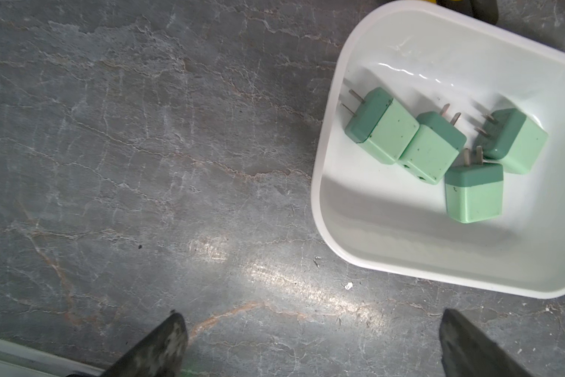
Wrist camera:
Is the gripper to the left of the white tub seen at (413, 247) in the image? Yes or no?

Yes

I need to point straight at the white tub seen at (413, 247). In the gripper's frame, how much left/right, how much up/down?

Right: 0.095 meters, down: 0.053 meters

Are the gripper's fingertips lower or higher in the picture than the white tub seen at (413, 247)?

Lower

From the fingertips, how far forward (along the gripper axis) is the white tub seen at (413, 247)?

0.119 meters

